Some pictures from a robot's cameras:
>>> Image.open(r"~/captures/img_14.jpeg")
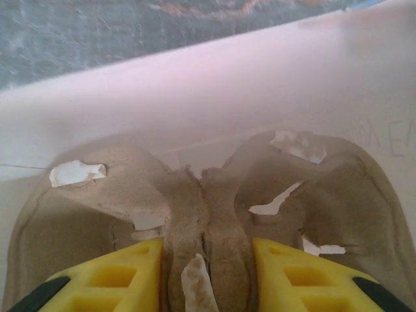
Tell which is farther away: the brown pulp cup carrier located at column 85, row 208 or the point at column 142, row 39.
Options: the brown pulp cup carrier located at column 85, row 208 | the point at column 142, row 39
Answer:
the point at column 142, row 39
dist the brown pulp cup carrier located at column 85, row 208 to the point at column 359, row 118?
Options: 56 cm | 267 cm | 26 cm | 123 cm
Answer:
26 cm
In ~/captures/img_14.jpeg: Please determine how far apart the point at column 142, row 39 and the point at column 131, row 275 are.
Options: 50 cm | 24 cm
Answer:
24 cm
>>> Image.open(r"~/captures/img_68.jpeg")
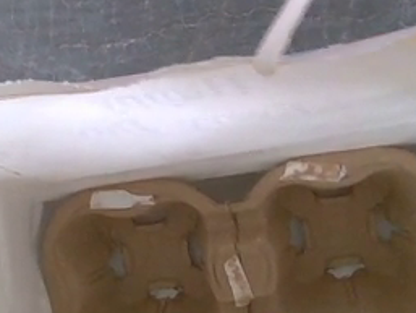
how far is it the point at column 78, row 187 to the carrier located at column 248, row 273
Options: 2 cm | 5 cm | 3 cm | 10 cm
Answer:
10 cm
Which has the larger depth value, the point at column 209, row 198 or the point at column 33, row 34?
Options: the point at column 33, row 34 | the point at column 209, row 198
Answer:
the point at column 33, row 34
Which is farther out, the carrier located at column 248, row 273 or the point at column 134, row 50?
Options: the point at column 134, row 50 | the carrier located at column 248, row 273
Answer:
the point at column 134, row 50
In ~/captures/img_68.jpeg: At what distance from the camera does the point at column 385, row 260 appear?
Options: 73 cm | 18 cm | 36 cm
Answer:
36 cm
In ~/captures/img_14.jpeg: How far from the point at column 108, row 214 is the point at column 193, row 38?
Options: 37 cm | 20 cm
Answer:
20 cm
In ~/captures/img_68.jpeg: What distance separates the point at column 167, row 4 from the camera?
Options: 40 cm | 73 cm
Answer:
40 cm
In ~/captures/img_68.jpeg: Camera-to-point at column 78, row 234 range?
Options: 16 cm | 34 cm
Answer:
34 cm
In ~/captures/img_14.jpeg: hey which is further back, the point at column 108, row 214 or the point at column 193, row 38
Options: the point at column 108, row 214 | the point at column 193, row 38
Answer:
the point at column 193, row 38
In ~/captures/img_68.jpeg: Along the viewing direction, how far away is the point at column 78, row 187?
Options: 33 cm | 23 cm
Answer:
33 cm
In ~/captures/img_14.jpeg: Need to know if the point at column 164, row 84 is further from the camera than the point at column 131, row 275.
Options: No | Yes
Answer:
Yes
